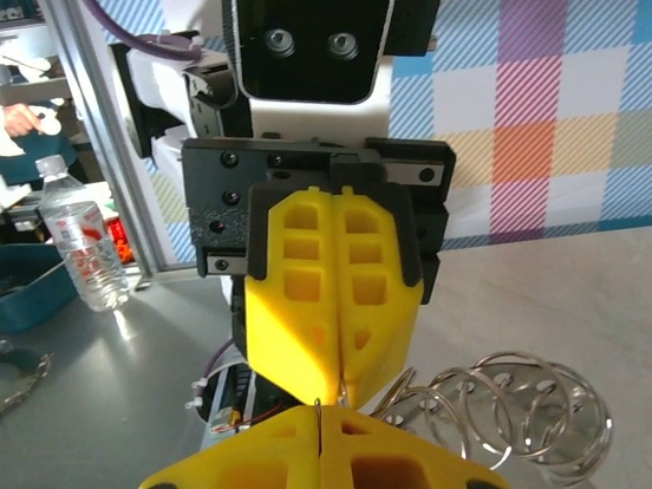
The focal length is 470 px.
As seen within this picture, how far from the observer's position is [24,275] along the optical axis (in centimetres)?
79.4

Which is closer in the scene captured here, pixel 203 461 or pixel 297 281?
pixel 203 461

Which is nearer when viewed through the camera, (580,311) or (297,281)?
(297,281)

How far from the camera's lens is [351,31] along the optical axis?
0.432 feet

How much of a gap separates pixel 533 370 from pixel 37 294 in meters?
0.64

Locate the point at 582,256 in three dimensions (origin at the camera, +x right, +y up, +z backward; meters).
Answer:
(0.355, -0.017, -0.648)

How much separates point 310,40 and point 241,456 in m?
0.11

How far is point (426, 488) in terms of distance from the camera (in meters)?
0.06

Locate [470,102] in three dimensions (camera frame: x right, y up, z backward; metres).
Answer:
(0.204, 0.200, -0.665)

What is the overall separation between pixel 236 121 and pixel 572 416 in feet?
1.23

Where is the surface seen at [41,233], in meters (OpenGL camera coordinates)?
(-0.694, 0.027, -1.107)

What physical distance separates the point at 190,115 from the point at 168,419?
0.32m

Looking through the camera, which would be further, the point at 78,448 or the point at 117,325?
the point at 117,325

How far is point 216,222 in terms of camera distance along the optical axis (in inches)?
7.05

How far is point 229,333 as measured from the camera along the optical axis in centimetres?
59.6

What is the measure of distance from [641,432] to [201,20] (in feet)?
2.19

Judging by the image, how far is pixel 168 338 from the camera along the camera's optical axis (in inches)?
23.67

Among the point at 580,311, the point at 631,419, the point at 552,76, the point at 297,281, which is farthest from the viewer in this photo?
the point at 552,76

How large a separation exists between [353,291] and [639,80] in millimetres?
720

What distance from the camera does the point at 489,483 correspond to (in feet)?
0.20

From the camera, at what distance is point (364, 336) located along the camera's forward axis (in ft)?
0.39

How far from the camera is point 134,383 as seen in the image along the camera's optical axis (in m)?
0.53

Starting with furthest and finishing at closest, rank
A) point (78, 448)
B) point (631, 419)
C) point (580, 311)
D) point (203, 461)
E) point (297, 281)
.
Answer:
point (580, 311) > point (78, 448) > point (631, 419) > point (297, 281) > point (203, 461)
